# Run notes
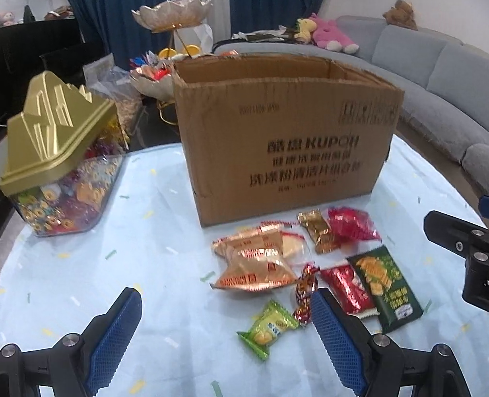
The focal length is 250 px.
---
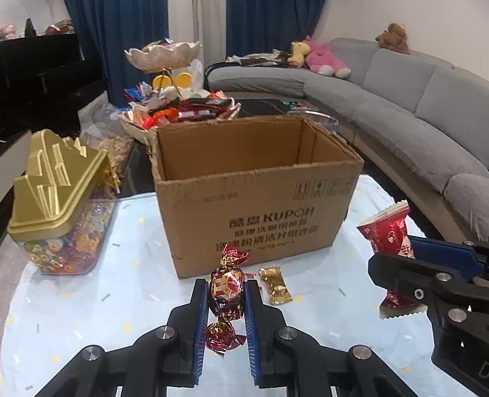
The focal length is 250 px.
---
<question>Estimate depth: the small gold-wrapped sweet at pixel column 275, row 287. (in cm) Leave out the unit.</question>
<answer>28.0</answer>
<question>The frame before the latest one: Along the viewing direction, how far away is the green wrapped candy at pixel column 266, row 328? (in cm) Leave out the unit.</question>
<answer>16.1</answer>
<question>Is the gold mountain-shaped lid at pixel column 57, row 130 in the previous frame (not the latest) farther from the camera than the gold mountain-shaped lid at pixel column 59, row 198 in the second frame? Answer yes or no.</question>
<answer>no</answer>
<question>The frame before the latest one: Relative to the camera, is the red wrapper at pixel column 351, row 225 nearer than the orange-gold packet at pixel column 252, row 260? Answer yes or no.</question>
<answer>no</answer>
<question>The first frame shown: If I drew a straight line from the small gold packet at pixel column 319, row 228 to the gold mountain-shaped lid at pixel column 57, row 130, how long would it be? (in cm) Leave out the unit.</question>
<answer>30.2</answer>
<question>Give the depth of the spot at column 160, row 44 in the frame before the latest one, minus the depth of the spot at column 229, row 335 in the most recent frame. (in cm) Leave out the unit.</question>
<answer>187.4</answer>
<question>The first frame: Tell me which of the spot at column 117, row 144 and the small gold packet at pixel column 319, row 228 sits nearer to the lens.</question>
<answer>small gold packet at pixel column 319, row 228</answer>
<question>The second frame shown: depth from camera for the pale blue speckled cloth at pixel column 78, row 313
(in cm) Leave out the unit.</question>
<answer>23.6</answer>
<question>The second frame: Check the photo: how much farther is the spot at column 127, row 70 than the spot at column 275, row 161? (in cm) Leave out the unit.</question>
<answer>164.9</answer>
